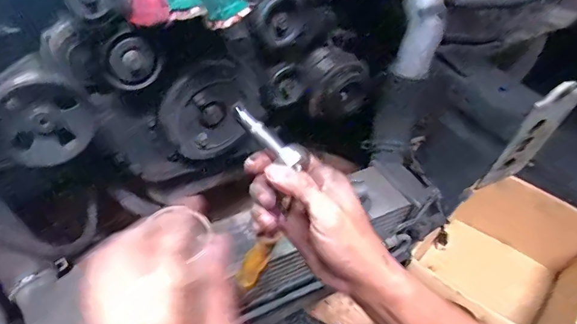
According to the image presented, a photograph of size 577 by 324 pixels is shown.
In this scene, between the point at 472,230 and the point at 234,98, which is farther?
the point at 472,230

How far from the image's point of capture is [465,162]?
82.8 centimetres

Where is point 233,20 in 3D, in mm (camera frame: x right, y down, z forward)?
(-64, -155, 462)

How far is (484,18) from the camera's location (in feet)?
2.771

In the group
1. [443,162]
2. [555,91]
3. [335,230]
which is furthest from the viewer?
[443,162]

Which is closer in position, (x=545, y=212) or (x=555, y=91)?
(x=555, y=91)

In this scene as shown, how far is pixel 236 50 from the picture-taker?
1.885ft

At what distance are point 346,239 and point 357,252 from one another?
0.014 meters

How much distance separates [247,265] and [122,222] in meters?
0.388

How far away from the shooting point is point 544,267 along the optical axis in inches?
46.96

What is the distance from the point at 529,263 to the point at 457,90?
695 millimetres

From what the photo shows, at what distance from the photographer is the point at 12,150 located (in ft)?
1.544

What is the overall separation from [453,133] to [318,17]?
331 millimetres

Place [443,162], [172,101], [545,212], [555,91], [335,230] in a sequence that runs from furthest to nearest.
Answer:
1. [545,212]
2. [443,162]
3. [555,91]
4. [172,101]
5. [335,230]

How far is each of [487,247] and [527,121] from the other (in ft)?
2.033

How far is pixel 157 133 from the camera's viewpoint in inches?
22.88

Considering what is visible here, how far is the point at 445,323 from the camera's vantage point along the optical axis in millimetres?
355

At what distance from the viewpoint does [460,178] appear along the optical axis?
0.850 metres

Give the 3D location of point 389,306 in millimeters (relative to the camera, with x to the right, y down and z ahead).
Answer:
(82, 122, 347)

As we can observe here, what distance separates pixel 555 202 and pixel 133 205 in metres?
1.022

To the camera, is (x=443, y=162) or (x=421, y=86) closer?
(x=421, y=86)

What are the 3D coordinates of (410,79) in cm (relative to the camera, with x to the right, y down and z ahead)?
(19.9, -13.6, 74.6)

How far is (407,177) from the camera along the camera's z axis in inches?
29.46
